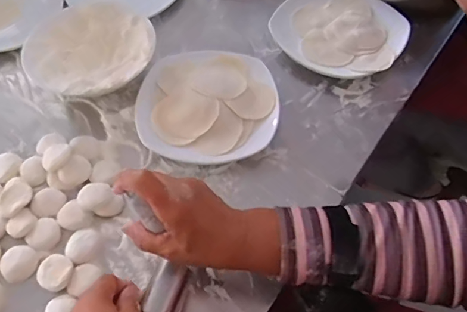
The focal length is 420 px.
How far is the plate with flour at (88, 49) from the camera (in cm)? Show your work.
Edge pixels: (21, 49), (154, 49)
Real span ~ 18.5 cm
Span in the image = 154 - 21 = 133 px
Distance from the camera = focal length * real span / span in the image = 420 * 18.5 / 133 = 58.4 cm
